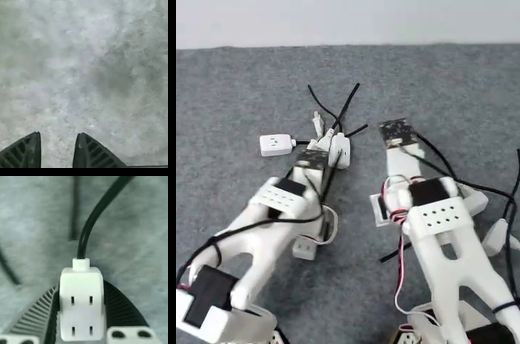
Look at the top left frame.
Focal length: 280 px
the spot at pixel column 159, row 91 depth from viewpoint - 18.2 centimetres.
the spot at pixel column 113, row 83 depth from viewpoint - 18.1 centimetres.
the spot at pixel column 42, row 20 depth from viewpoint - 17.6 centimetres.
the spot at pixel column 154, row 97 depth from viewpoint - 18.2 centimetres.
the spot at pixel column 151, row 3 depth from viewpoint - 17.9 centimetres.
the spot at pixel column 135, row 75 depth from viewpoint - 18.1 centimetres.
